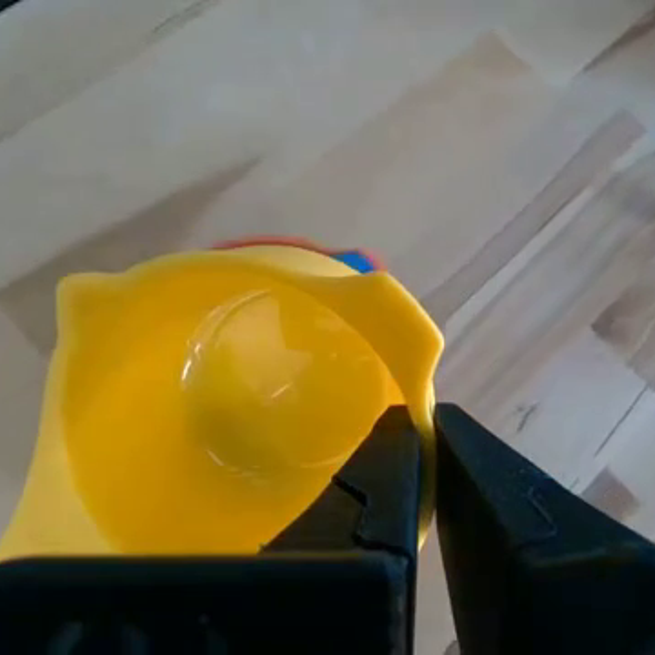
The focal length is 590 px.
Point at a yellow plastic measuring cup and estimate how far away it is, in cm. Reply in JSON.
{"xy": [239, 355], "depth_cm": 13.1}
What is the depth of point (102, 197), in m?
0.24
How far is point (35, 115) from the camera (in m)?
0.24
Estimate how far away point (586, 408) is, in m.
0.25
